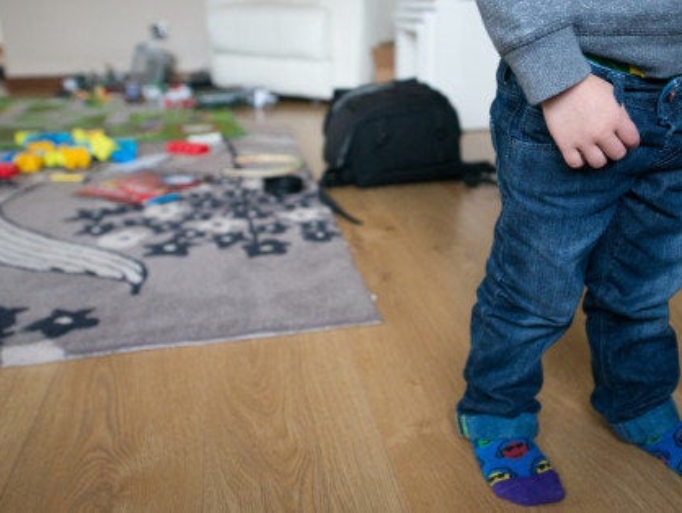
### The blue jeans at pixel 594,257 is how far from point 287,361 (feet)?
1.8 ft

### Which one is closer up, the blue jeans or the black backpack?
The blue jeans

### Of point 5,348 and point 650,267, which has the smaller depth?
Point 650,267

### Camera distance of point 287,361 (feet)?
4.1 ft

